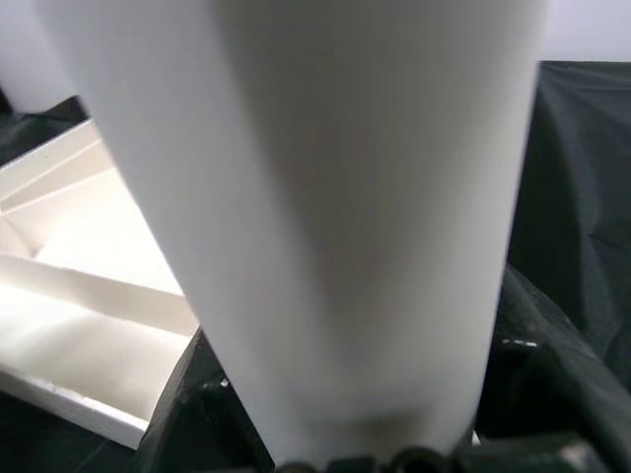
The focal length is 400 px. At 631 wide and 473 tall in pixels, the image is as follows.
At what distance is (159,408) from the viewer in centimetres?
6.1

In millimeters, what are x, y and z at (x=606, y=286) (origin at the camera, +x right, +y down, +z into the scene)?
(210, 39, 287)

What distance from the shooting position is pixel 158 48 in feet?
0.136

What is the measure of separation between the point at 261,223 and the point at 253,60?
0.019 m

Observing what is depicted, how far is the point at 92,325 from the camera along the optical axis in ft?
0.879

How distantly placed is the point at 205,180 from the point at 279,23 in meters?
0.020

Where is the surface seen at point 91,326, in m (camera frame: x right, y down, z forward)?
(-0.151, 0.064, 0.267)

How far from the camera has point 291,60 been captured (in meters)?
0.041

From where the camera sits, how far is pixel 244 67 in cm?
4.2

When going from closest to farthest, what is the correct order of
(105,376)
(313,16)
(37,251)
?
(313,16) < (105,376) < (37,251)

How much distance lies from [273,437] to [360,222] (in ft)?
0.125

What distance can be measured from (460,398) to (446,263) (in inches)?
0.86

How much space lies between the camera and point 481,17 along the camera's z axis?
0.136 ft

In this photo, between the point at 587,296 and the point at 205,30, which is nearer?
the point at 205,30

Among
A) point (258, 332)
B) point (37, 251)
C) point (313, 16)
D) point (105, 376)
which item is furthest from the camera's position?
point (37, 251)

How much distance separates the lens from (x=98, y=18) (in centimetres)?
4.1

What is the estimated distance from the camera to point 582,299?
270mm

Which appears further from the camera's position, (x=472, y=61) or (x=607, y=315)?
(x=607, y=315)

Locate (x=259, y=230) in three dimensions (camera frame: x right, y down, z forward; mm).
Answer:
(-7, 0, 51)

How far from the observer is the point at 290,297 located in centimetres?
5.5

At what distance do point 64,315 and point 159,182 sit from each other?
28.1 centimetres

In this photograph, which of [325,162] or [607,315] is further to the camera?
[607,315]

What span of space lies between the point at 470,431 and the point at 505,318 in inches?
0.80
